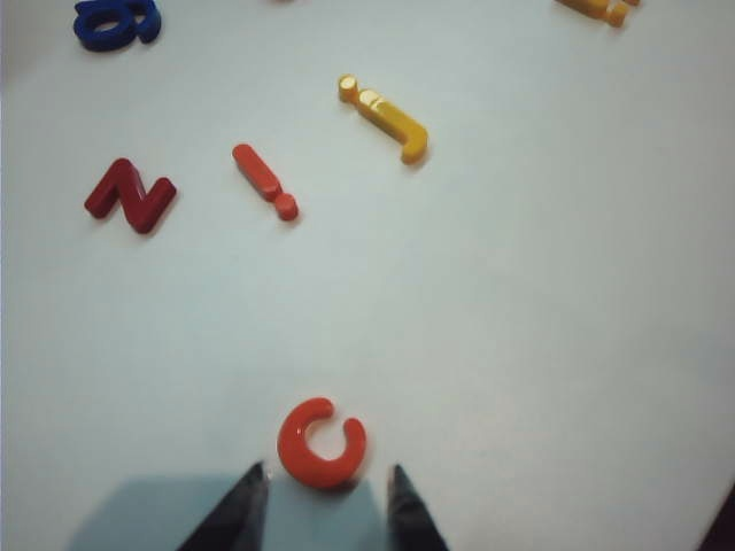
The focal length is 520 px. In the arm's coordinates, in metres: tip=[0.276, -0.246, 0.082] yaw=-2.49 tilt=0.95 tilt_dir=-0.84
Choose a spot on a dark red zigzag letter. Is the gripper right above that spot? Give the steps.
Dark red zigzag letter: at (121, 183)
Going straight down, the gripper lands at: (359, 499)
Error right in the picture ≈ -0.082 m
Error up in the picture ≈ 0.094 m
Picture right, in the arm's axes = (cos(yaw), sin(yaw)) = (cos(-2.49), sin(-2.49)) = (-0.795, -0.606)
Picture up, in the arm's axes = (-sin(yaw), cos(yaw)) = (0.606, -0.795)
Move = error right · picture right + error up · picture up = -0.082 · (-0.795, -0.606) + 0.094 · (0.606, -0.795) = (0.122, -0.025) m
Goal = tip + move = (0.276, -0.246) + (0.122, -0.025) = (0.398, -0.271) m
Distance to move = √(0.122² + (-0.025)²) = 0.125 m
Lined up (within 0.02 m)? 0.125 ≥ 0.02, so no
